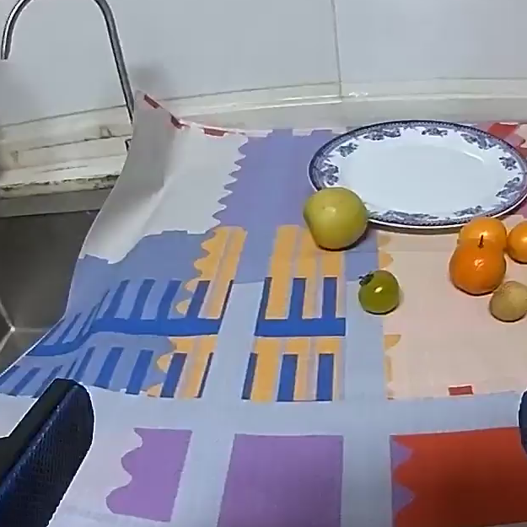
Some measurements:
Which side should I shove the white plate at <422, 175> from, left or right, so it slides out of the frame across the closer side edge? Left.
If you pull the white plate at <422, 175> toward the centre of the photo, on which side of it are you, left or right? Left.
